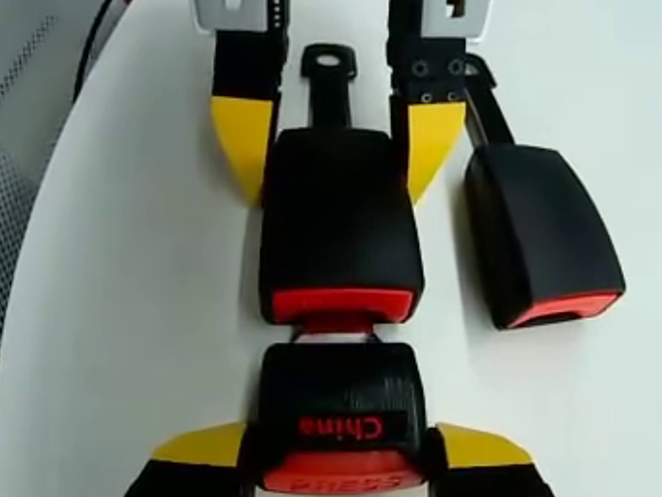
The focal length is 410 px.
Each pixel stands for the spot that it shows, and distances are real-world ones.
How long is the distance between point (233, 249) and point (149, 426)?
7.8cm

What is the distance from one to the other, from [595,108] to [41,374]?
33.8cm

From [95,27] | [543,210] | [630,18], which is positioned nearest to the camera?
[543,210]

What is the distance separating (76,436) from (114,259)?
7.6cm

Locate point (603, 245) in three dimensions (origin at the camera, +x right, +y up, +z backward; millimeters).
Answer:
(108, 0, -136)

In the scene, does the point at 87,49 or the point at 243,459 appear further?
the point at 87,49

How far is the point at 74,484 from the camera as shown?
4.51 inches

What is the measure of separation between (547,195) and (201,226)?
0.469 feet

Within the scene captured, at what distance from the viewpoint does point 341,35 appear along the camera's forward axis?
227mm

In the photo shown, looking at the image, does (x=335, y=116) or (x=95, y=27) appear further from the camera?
(x=95, y=27)

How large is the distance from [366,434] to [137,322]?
0.097 metres

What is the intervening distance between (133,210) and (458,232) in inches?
5.64

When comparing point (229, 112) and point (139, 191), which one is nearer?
point (229, 112)

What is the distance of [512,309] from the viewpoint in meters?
0.137

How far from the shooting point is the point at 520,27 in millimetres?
251

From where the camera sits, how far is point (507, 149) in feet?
0.529

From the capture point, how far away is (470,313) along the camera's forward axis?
0.507 ft

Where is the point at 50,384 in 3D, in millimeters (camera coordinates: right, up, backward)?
(-113, -56, -131)

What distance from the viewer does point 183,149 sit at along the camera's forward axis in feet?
0.599

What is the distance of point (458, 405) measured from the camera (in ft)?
0.455

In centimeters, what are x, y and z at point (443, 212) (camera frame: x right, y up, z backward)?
(4.9, 1.5, -17.4)

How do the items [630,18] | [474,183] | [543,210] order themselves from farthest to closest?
[630,18] → [474,183] → [543,210]

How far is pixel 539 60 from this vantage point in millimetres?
234
